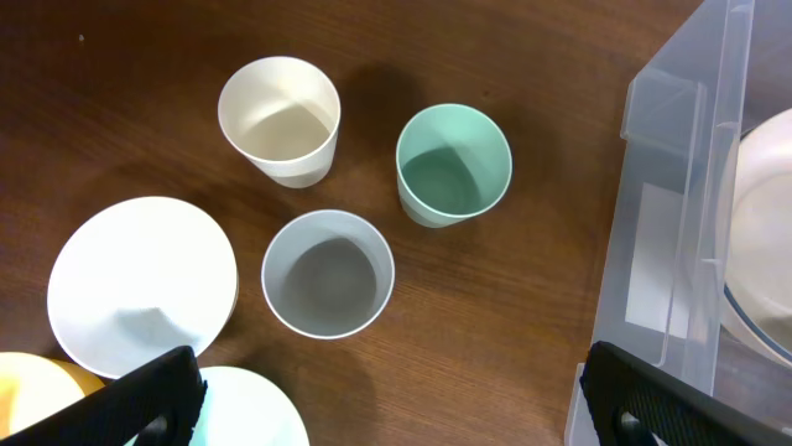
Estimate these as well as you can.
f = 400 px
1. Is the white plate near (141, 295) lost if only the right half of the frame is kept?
yes
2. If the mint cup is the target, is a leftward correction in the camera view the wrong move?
yes
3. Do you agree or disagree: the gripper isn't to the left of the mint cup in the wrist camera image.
disagree
